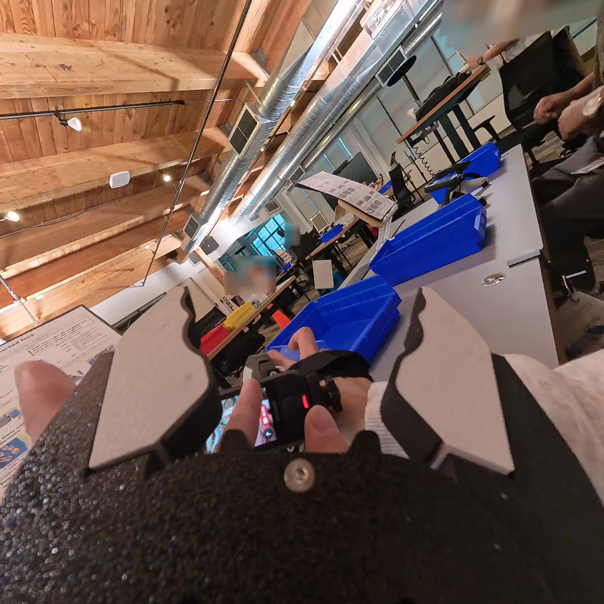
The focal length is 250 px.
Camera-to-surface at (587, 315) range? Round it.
0.4 m
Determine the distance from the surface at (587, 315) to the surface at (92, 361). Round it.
0.9 m
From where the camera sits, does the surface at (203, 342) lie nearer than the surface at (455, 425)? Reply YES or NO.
NO
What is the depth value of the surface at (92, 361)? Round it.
0.5 m
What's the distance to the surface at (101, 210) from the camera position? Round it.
4.1 m
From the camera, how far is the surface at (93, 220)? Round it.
3.9 m
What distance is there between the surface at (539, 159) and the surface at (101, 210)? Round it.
5.8 m
